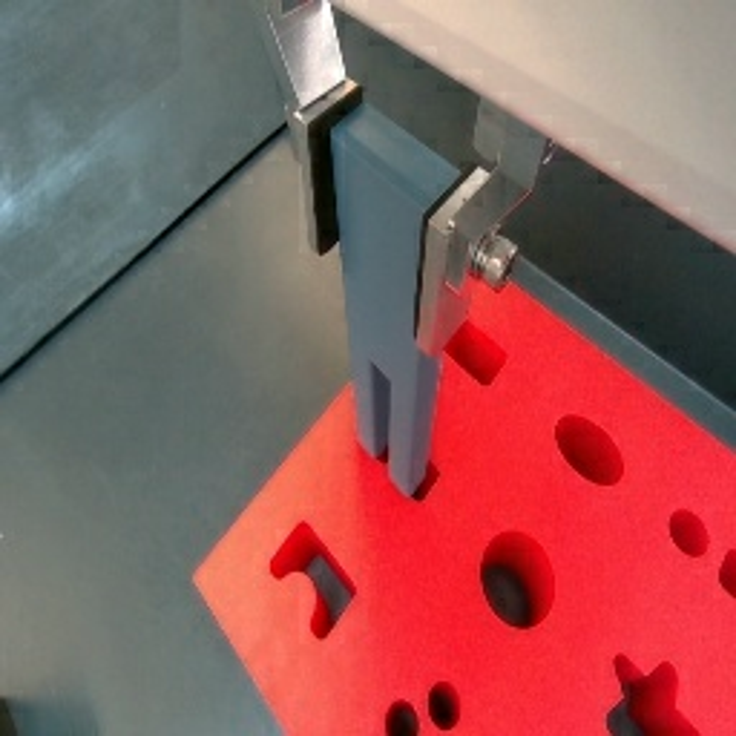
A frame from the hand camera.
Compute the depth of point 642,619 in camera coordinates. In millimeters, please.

205 millimeters

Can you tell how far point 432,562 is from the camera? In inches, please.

8.8 inches

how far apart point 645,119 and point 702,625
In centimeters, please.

21.3 centimeters

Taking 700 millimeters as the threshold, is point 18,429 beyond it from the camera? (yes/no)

No

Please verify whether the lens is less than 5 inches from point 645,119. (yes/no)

Yes

